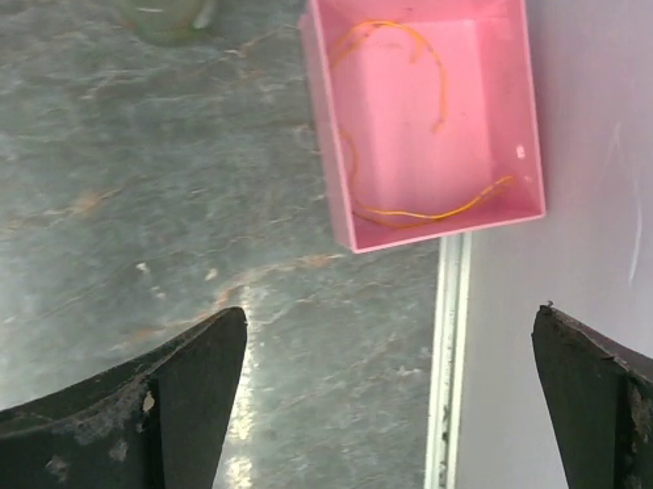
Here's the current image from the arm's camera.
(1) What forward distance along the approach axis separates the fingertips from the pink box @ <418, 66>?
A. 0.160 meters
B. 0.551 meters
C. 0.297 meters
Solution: C
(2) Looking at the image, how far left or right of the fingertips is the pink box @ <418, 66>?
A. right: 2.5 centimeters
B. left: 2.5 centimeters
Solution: A
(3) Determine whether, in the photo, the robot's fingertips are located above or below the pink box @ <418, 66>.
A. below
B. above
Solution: A
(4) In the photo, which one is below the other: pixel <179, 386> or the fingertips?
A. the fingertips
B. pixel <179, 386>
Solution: B
